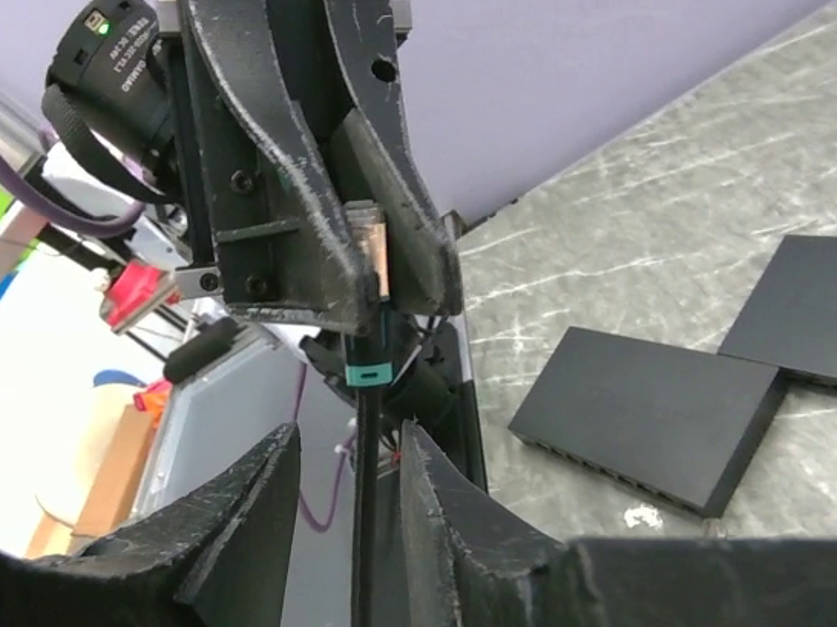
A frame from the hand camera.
sideways offset the dark grey box-shaped switch @ x=673, y=420 vs gripper
Round it.
right 20 cm

Along the line the hand is pointing, how far ahead of the fingertips does the dark grey box-shaped switch @ x=673, y=420 lie? Round it.
14 cm

